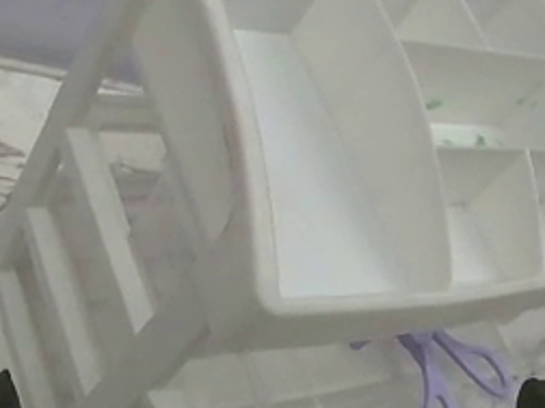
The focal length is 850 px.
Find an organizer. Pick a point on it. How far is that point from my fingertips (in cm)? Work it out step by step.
Where the fingertips would meet: pixel (265, 398), depth ≈ 14.9 cm
Organizer: pixel (355, 145), depth ≈ 38.3 cm
Forward = object depth - fingertip depth = 38.3 - 14.9 = 23.4 cm
Right of the fingertips ≈ 3.0 cm
Down from the fingertips ≈ -8.5 cm
Total distance = √(forward² + right² + down²) = √(23.4² + 3.0² + (-8.5)²) = 25.1 cm
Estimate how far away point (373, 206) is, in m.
0.378
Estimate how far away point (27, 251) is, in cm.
47.3
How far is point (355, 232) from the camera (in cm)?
36.6
